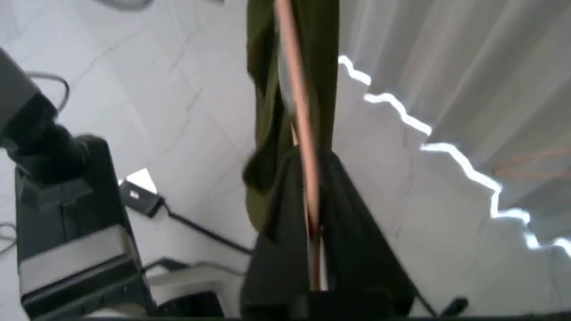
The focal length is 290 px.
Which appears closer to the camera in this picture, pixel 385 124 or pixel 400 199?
pixel 400 199

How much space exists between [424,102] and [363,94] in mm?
346

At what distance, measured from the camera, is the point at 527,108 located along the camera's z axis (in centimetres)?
98.3

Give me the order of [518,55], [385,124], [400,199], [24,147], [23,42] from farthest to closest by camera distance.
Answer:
[23,42] > [385,124] > [400,199] > [518,55] > [24,147]

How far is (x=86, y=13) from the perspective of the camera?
6.667 feet

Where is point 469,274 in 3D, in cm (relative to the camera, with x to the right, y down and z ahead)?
(70.8, 43.0, 107.3)

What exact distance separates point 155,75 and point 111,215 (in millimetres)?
1447

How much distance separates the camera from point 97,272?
41.4 cm

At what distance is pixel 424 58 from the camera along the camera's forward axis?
125.8 cm

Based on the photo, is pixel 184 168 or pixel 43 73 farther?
pixel 43 73

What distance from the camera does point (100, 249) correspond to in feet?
1.404

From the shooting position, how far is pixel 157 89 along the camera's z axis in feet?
5.345

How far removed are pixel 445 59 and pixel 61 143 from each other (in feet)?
4.273

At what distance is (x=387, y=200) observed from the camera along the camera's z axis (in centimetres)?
124.7

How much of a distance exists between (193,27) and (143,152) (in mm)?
1099

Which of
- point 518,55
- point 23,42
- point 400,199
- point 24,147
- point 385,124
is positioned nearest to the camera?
point 24,147

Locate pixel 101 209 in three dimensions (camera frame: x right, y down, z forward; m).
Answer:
(-0.295, 0.081, 0.465)

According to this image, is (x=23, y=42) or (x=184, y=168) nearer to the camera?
(x=184, y=168)

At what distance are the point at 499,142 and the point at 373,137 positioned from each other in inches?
20.22

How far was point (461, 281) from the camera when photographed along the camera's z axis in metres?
1.059

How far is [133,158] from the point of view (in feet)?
4.444

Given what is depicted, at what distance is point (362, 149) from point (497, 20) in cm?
69.9

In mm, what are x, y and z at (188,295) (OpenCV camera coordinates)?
(-266, 384, 813)
